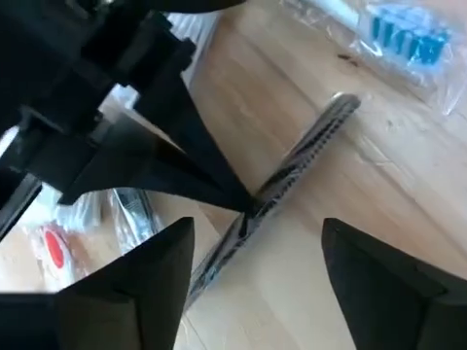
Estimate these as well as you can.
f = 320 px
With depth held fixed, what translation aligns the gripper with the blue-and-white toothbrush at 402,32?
right: 6 cm, then up: 7 cm
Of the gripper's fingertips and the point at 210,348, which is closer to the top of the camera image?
the gripper's fingertips
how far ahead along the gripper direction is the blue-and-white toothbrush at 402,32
4 cm
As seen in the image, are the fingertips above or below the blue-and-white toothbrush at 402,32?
below
